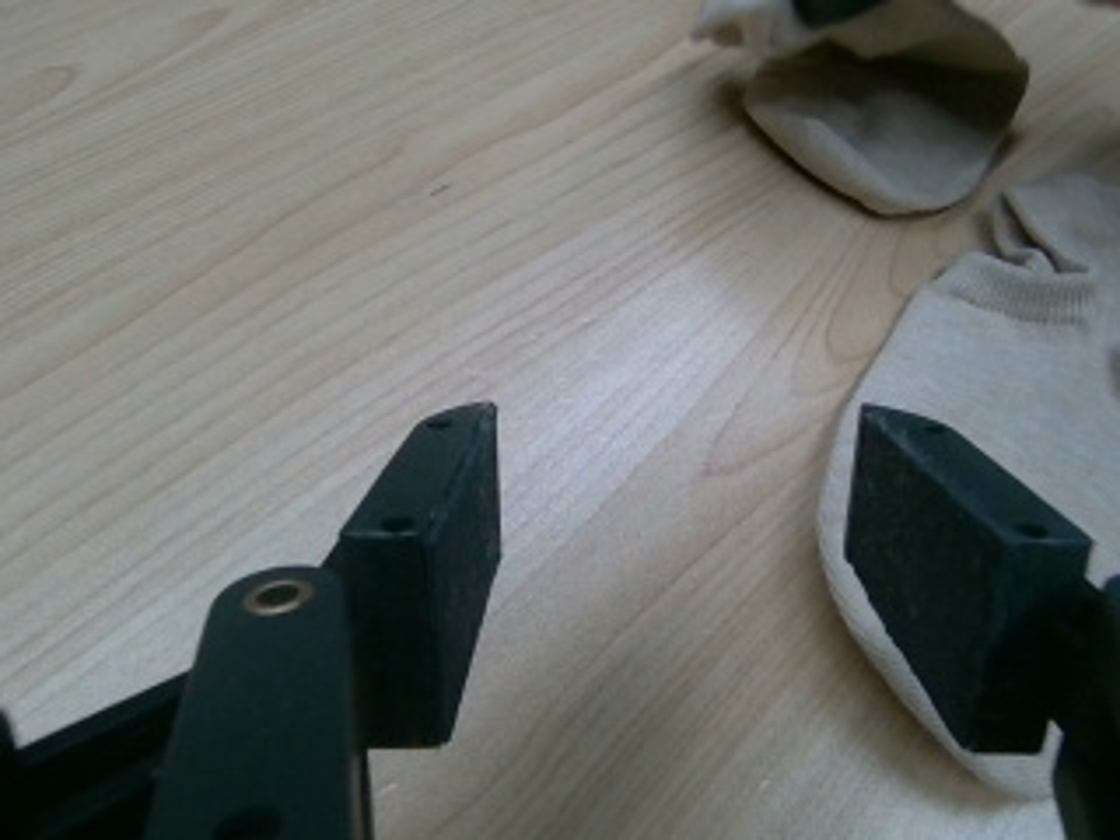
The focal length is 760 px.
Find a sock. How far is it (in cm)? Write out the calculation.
Location: (887, 92)
Edges: (747, 106), (1016, 106)
Size in pixels = 1016 − 747 = 269 px
Real size ≈ 8.6 cm
Depth = focal length × real size ÷ size in pixels = 760 × 8.6 ÷ 269 = 24.3 cm
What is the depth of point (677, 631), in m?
0.142
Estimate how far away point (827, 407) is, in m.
0.173
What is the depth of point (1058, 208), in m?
0.197
